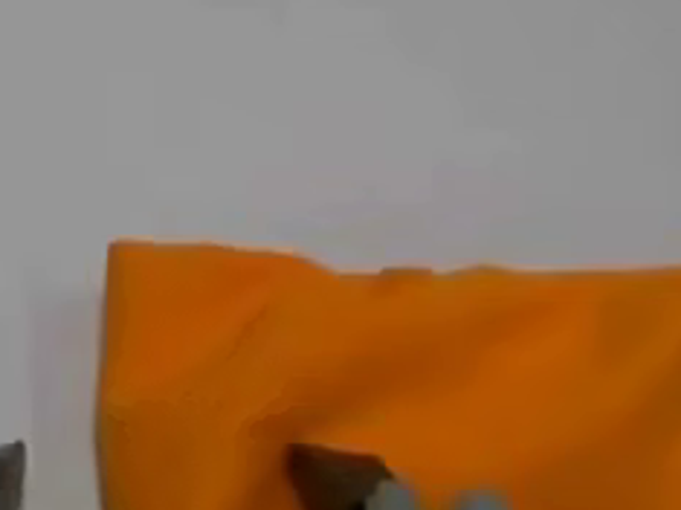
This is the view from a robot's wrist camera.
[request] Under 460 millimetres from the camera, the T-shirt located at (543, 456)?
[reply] yes
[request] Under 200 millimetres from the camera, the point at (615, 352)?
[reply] no
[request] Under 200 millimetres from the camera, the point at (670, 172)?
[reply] no
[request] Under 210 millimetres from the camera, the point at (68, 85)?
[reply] no
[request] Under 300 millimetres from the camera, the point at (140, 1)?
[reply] no
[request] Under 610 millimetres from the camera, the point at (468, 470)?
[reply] yes
